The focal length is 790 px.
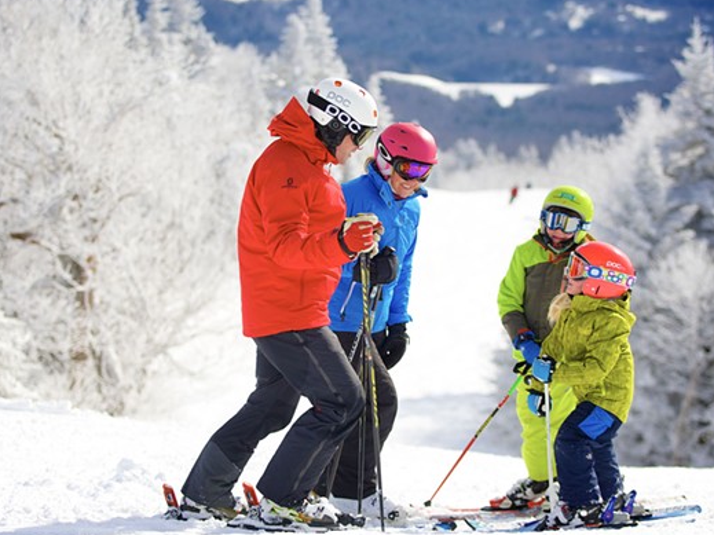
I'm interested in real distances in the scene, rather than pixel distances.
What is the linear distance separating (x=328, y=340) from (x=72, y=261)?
15859 millimetres

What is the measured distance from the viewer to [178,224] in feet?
64.9

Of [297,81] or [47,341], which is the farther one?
[297,81]

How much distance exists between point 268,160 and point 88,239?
15.6 metres

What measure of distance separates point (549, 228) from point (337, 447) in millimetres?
2089

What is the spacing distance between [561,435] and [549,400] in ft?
1.33

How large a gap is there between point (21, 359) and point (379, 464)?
11739 millimetres

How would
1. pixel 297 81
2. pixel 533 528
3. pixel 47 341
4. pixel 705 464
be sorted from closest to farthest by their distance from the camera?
pixel 533 528, pixel 47 341, pixel 705 464, pixel 297 81

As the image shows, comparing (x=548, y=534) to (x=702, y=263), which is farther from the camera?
(x=702, y=263)

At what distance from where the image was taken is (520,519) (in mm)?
5069

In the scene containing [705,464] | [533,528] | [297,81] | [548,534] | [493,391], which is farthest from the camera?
[297,81]

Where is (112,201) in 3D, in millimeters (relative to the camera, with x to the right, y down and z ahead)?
(-5749, -1550, 18349)

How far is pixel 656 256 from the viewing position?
25224 millimetres

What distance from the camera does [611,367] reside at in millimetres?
4403

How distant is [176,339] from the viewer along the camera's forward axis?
19.1 meters

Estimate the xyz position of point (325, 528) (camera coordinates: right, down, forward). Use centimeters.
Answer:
(-16, 132, 399)

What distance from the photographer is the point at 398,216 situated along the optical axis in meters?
4.76

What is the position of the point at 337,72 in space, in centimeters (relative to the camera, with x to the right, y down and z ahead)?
(-136, -1372, 5511)

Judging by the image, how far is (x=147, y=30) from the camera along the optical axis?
47600 mm

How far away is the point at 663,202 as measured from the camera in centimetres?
2588

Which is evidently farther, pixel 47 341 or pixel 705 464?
pixel 705 464

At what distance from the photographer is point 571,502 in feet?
14.6

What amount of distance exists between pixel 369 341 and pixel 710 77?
2857cm
